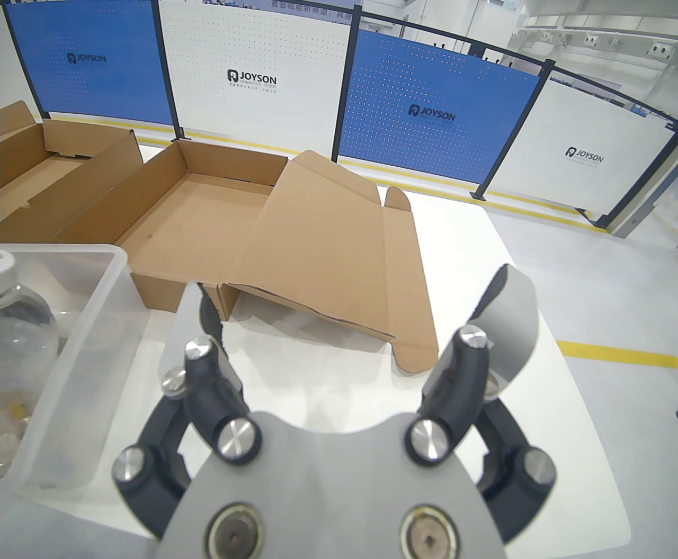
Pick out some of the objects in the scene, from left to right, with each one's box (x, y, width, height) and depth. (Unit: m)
- open cardboard box: [53, 140, 385, 232], 0.354 m
- white partition panel: [160, 2, 190, 154], 1.963 m
- blue partition panel: [339, 31, 199, 152], 2.018 m
- white partition panel: [489, 80, 183, 134], 2.062 m

